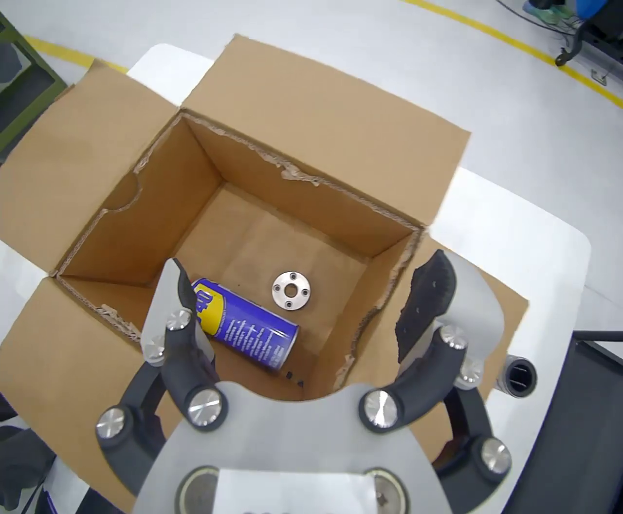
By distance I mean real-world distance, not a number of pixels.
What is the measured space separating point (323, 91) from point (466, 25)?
213.0cm

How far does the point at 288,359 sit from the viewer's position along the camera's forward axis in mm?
344

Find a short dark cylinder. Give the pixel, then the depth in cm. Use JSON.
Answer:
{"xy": [519, 375], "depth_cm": 29.0}

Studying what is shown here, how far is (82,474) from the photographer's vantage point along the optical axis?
6.87 inches

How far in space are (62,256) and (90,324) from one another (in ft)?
0.272

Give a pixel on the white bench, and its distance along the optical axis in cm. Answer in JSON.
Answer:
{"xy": [525, 253], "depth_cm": 38.1}

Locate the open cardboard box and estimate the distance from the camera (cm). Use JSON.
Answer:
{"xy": [161, 195], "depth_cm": 30.8}

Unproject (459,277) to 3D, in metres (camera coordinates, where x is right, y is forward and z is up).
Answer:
(0.054, 0.078, -0.010)

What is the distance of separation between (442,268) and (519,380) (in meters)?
0.363

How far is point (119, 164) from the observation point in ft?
0.816

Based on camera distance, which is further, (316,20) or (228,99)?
(316,20)

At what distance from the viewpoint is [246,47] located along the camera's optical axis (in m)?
0.280

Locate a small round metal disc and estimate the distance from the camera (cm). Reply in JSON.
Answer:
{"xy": [290, 290], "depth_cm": 35.9}

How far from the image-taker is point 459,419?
7.5 centimetres

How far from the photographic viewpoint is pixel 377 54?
1364 millimetres

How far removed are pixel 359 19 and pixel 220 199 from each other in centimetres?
186.8

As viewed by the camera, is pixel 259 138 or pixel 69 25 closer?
pixel 259 138

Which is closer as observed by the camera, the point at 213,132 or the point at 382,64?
the point at 213,132

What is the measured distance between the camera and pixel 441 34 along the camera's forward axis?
140.8 centimetres

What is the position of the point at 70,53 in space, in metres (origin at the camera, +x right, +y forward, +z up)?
(-1.521, 1.327, 1.282)

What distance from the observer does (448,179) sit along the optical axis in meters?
0.238
